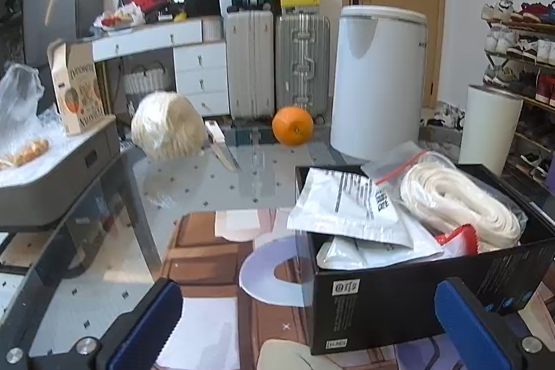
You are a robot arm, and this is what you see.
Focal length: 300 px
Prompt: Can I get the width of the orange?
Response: Around 6.5 cm

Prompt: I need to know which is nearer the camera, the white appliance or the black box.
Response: The black box

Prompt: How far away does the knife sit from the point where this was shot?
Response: Around 45.9 cm

